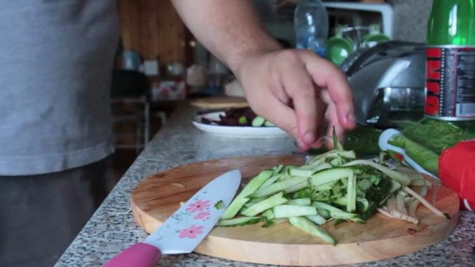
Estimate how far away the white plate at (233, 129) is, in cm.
124.5
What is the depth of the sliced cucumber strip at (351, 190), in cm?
62.5
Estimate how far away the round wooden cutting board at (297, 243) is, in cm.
57.8
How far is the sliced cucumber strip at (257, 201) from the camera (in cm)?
64.8
